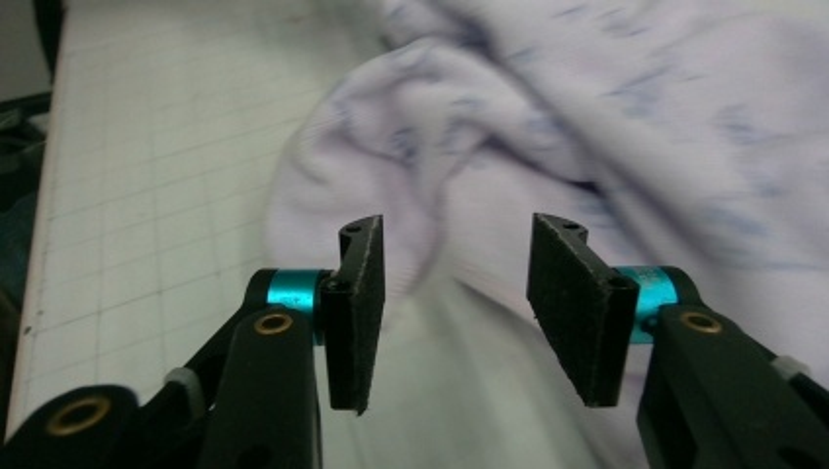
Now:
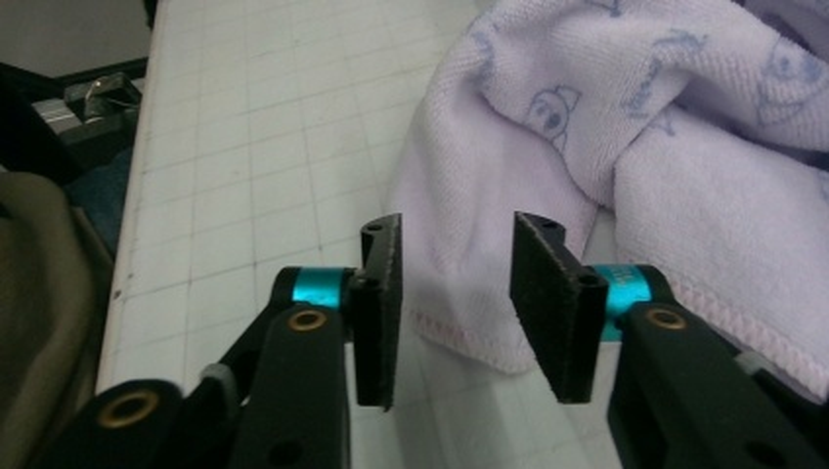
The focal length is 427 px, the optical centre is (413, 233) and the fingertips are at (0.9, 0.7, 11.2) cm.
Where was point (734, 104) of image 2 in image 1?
[517, 147]
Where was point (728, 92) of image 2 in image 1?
[510, 138]
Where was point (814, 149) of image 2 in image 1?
[574, 179]
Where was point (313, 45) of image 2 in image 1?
[212, 98]
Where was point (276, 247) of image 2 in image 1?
[180, 276]
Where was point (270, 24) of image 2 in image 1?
[171, 79]
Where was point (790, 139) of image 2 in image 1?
[558, 172]
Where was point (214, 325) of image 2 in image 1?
[123, 347]
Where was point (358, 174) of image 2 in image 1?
[253, 209]
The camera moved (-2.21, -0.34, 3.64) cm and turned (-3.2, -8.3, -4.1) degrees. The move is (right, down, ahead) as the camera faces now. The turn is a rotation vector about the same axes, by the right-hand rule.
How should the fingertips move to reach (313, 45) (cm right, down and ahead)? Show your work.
Same point in image 1: (212, 98)
Lens distortion: small
Without the rotation = (212, 98) rotated by (3.2, 8.3, 4.1) degrees = (290, 68)
Shift in x = 290 - 313 = -23 px
Pixels from centre = 290 - 413 = -123 px
Depth = (focal length × move right - pixels from centre × move ahead) / shift = (427 × (-2.21) - (-123) × 3.64) / (-23) = (-943.67 - (-447.72)) / (-23) = -495.95 / (-23) = 21.6 cm
Right of the camera = (x - centre x) × depth / focal length = (313 - 413) × 21.6 / 427 = -5.1 cm
Down from the camera = (y - centre y) × depth / focal length = (45 - 233) × 21.6 / 427 = -9.5 cm
From the fingertips = (right, down, depth) - fingertips = (-5.1, -9.5, 21.6) - (0.9, 0.7, 11.2) = (-6.0, -10.2, 10.4) cm
If I closed now, would that point be between the fingertips? no
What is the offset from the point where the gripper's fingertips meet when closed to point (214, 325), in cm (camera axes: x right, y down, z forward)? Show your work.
Same point in image 1: (123, 347)
Lens distortion: small
Without the rotation = (123, 347) rotated by (3.2, 8.3, 4.1) degrees = (203, 297)
Shift in y = 297 - 325 = -28 px
Pixels from centre = 297 - 233 = 64 px
Depth = (focal length × move down - pixels from centre × move ahead) / shift = (427 × (-0.34) - 64 × 3.64) / (-28) = (-145.18 - 232.96) / (-28) = -378.14 / (-28) = 13.5 cm
Right of the camera = (x - centre x) × depth / focal length = (214 - 413) × 13.5 / 427 = -6.3 cm
Down from the camera = (y - centre y) × depth / focal length = (325 - 233) × 13.5 / 427 = 2.9 cm
From the fingertips = (right, down, depth) - fingertips = (-6.3, 2.9, 13.5) - (0.9, 0.7, 11.2) = (-7.2, 2.2, 2.3) cm
If I closed now, would that point be between the fingertips? no
